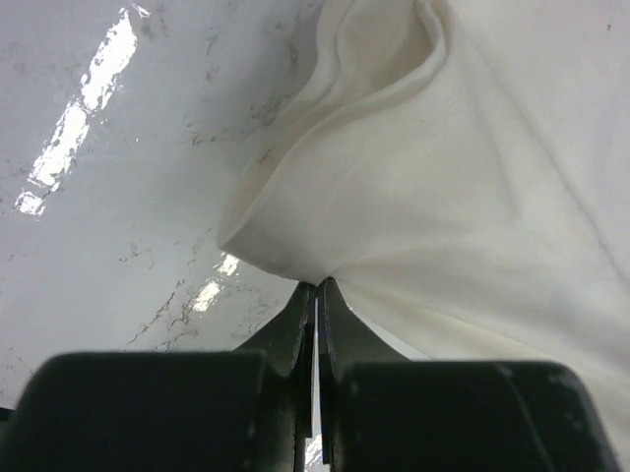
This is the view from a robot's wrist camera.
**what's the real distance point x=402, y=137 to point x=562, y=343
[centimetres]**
~19.5cm.

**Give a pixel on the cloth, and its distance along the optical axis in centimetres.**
x=443, y=197, 18.1cm

